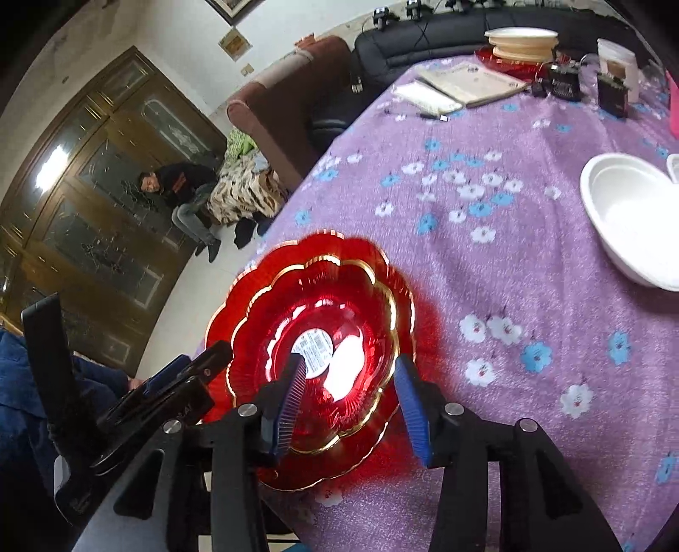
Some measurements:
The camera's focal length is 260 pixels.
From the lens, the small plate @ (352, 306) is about 0.21 m away.
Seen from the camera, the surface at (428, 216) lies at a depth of 0.23 m.
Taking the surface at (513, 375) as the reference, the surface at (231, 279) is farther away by 1.73 m.
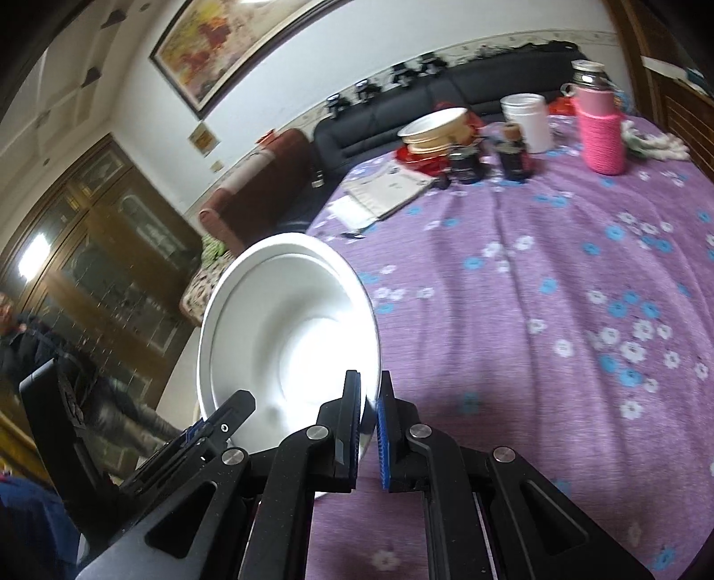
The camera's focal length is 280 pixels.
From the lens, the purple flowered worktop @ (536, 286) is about 0.25 m away.
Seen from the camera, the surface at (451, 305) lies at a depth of 0.30 m.
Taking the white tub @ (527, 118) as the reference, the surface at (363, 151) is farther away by 1.10 m.
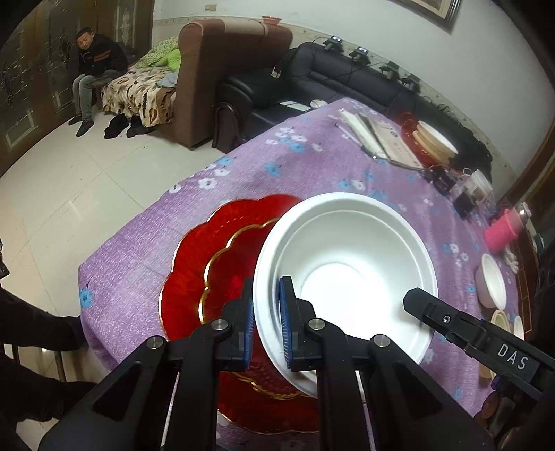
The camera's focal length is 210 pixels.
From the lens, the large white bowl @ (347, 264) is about 0.16 m away.
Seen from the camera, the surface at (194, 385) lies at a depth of 0.05 m.
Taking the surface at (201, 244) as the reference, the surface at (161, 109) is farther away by 1.02 m.
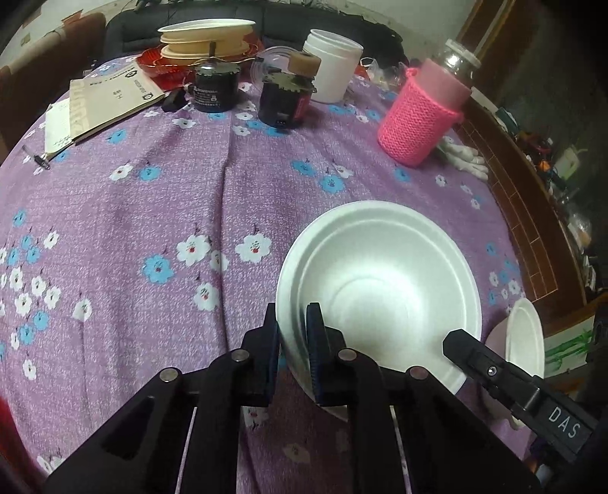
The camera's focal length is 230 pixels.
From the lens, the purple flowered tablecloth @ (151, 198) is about 0.16 m away.
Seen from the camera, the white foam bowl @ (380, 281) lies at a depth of 0.16 m.
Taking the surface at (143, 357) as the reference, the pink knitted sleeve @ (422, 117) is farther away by 0.09 m.
